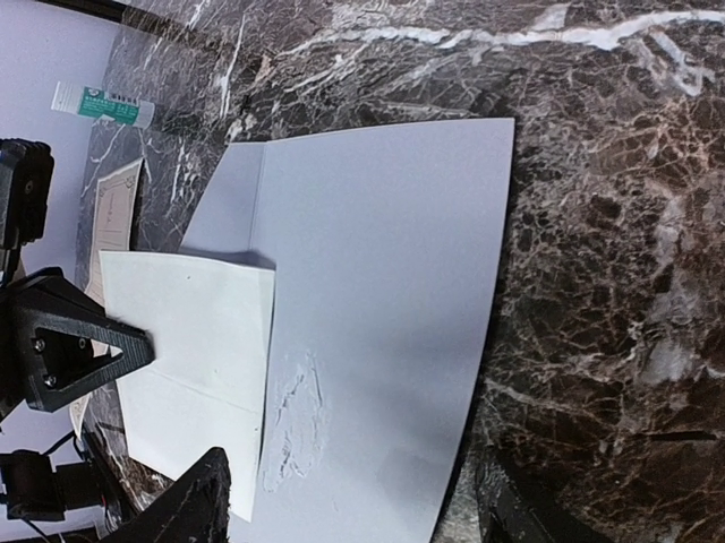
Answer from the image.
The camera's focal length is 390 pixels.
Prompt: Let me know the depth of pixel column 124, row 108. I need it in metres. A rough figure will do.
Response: About 0.26 metres

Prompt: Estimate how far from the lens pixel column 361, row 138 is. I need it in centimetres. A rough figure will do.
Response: About 13 centimetres

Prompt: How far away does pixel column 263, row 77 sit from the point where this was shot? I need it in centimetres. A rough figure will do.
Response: About 17 centimetres

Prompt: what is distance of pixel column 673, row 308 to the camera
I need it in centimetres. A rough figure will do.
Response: About 7 centimetres

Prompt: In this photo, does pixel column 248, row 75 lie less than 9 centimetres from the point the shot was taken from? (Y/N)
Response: N

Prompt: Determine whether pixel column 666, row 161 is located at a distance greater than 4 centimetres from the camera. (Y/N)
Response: Y

